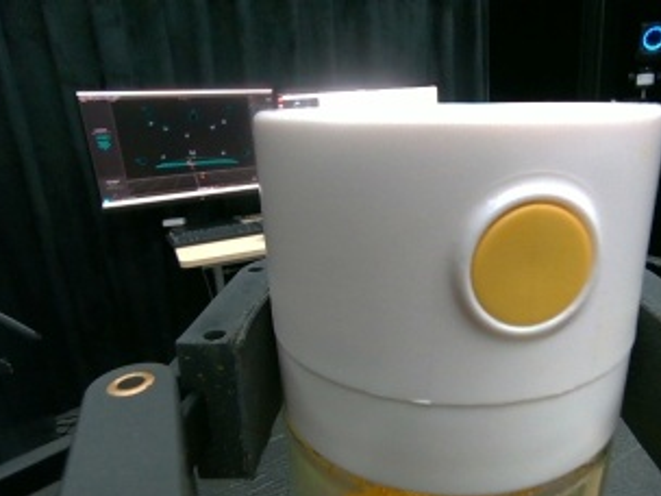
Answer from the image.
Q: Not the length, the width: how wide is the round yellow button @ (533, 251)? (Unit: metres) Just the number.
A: 0.014
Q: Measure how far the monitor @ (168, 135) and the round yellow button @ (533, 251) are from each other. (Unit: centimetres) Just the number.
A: 157.7
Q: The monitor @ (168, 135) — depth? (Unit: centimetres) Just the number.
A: 142.1
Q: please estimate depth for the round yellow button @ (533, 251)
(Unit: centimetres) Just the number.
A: 5.1
